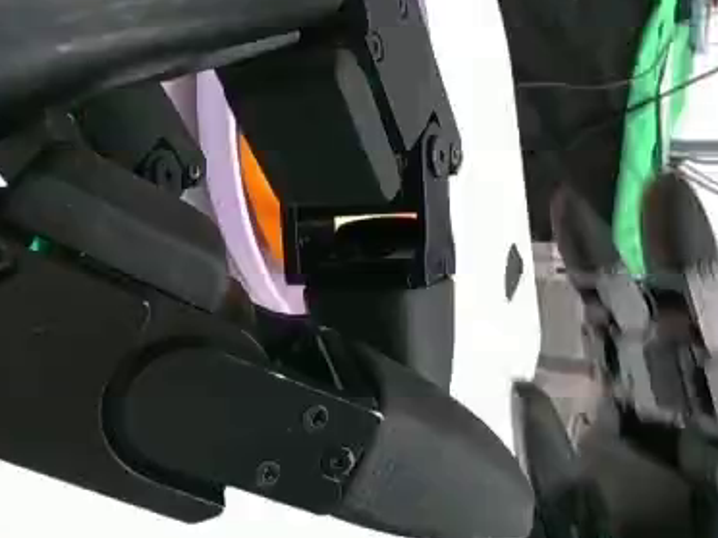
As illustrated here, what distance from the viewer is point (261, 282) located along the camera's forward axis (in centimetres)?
26.8

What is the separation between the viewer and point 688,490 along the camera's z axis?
0.723ft

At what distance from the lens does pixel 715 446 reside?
0.717 ft

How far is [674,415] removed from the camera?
0.228m

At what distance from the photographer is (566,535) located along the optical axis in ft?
0.781
